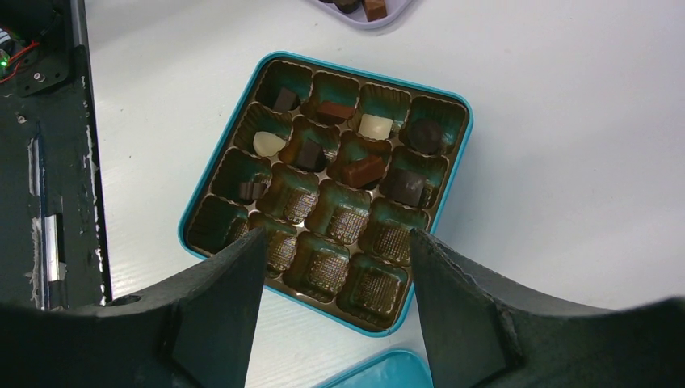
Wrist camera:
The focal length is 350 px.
The distance separating the lilac tray at <355, 19> from the fingertips is 11.2 in.
The distance separating the teal box at <338, 225> from the fingertips is 5.7 in.
